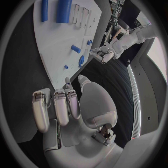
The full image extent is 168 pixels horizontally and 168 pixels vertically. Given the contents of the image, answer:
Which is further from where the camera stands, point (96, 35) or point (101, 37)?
point (101, 37)

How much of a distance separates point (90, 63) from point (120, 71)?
129.9 centimetres

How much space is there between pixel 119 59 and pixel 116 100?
229.2cm

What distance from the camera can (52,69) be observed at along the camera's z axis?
0.138 m

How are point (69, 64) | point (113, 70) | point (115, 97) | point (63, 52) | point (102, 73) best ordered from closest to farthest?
point (63, 52) → point (69, 64) → point (115, 97) → point (102, 73) → point (113, 70)

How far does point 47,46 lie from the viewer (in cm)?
9.0

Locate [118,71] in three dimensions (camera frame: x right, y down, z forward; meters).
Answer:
(1.312, -0.374, 1.394)

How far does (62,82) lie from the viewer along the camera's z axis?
0.826 feet

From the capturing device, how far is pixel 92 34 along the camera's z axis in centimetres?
24.9

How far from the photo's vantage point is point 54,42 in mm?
102

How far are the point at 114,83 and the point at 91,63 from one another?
0.689m

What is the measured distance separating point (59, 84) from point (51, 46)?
0.163m

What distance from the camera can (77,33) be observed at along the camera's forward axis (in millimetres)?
157

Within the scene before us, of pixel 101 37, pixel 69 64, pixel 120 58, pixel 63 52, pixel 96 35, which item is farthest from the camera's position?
pixel 120 58

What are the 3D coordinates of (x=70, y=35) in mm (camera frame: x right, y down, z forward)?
(-45, -147, 138)

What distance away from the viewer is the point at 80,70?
44.9cm

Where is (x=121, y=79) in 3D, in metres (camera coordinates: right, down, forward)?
(1.254, -0.114, 1.212)

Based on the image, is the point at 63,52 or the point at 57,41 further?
the point at 63,52

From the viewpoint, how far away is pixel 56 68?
0.498 feet

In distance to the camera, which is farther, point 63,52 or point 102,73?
point 102,73

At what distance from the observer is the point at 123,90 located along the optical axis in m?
1.010

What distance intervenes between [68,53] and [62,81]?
13.1cm

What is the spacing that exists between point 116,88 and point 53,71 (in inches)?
49.62
